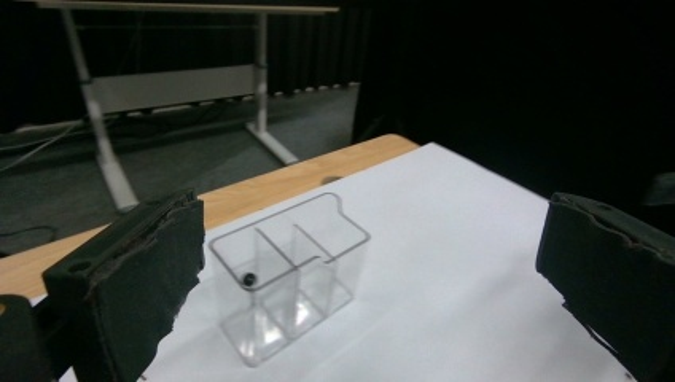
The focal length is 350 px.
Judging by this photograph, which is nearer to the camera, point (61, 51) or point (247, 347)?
point (247, 347)

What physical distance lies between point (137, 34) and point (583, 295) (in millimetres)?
2042

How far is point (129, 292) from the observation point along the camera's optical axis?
6.2 cm

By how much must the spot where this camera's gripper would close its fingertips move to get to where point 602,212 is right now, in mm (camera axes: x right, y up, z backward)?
(42, 3, 46)

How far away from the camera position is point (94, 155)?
1.636 meters

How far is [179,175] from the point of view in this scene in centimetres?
158.1

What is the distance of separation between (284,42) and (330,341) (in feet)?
7.264

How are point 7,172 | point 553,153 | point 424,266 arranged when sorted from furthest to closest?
point 7,172, point 553,153, point 424,266

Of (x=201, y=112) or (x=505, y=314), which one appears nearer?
(x=505, y=314)

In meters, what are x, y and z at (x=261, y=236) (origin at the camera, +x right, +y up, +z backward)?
(-0.063, -0.037, -0.289)

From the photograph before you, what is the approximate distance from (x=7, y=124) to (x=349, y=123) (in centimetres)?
178.1

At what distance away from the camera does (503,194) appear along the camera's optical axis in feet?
1.883

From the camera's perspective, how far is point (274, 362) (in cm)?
29.8

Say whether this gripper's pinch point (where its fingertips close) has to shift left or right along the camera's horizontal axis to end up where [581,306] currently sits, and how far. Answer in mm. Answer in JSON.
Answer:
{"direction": "right", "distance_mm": 40}

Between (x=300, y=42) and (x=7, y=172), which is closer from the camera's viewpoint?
(x=7, y=172)

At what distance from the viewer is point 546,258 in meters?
0.078

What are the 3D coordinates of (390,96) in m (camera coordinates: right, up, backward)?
(0.238, 0.428, -1.552)

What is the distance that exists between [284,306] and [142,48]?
74.46 inches

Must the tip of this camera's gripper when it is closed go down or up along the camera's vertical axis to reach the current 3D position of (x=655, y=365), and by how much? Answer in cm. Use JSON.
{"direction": "down", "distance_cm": 2.1}

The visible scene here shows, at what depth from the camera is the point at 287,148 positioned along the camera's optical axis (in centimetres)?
188.0

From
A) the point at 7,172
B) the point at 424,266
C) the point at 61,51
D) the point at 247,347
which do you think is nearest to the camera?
the point at 247,347

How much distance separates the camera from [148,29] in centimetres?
168.0

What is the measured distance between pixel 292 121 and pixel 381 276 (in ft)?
6.155

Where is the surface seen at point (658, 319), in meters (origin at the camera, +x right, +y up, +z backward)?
(0.052, -0.021, -0.055)

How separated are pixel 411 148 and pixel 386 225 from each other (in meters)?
0.288

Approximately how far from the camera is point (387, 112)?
1608 mm

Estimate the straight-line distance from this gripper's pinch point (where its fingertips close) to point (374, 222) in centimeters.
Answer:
36.1
